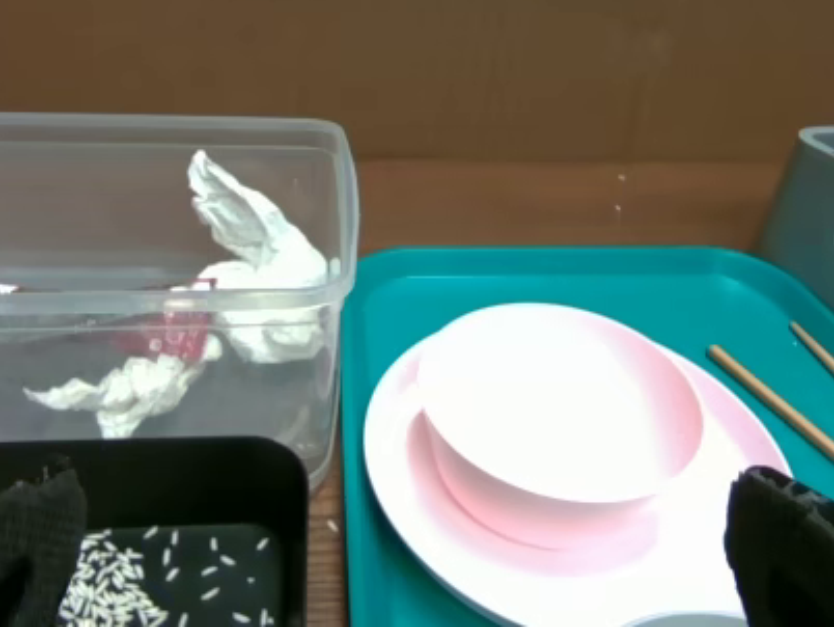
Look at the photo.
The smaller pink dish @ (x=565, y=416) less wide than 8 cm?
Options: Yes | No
No
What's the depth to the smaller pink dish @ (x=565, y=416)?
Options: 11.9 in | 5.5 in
11.9 in
